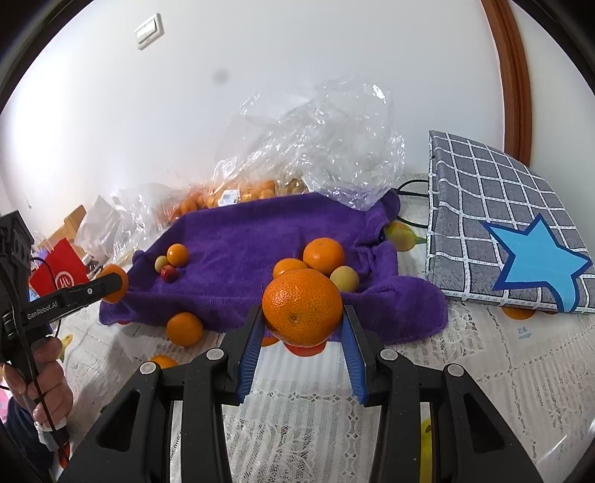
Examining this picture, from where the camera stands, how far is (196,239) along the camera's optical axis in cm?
35.9

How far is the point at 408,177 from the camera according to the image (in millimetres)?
427

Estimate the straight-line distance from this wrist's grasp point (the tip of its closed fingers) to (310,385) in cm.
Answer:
6.0

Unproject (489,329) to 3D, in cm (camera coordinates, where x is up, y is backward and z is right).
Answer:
(-6.2, -13.1, 15.2)

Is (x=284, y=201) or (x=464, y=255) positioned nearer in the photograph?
(x=464, y=255)

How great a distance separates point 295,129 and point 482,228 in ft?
1.17

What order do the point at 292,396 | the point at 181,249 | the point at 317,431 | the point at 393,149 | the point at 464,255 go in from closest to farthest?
1. the point at 317,431
2. the point at 292,396
3. the point at 464,255
4. the point at 393,149
5. the point at 181,249

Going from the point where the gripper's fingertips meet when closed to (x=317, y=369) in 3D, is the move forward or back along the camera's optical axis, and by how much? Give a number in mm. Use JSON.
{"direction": "forward", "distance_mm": 24}

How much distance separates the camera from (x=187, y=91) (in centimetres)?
39.0

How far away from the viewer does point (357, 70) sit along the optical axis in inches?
13.08

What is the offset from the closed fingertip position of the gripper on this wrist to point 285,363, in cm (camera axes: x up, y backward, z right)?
(-4.9, -3.4, -1.4)

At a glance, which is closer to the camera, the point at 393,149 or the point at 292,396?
the point at 292,396

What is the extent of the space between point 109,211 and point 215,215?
45.2 cm

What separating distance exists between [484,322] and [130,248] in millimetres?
570

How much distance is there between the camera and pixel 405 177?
1.396 feet

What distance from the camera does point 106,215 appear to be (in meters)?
0.49

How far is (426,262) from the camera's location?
19.7 cm

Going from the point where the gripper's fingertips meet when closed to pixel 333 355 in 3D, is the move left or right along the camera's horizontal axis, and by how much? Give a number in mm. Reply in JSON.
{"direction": "right", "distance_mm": 23}

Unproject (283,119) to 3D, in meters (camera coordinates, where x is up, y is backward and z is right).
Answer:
(0.268, -0.406, -0.036)

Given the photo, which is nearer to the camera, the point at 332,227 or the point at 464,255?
the point at 464,255

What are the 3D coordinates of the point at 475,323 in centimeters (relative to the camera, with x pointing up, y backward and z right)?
(-5.8, -14.1, 14.2)

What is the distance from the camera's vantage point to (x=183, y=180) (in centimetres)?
54.3

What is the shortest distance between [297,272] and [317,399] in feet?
0.30

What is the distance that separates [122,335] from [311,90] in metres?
0.52

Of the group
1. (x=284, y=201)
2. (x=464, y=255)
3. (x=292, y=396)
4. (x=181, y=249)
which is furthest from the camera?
(x=284, y=201)

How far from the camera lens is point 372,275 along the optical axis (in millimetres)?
209

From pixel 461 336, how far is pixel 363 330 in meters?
0.11
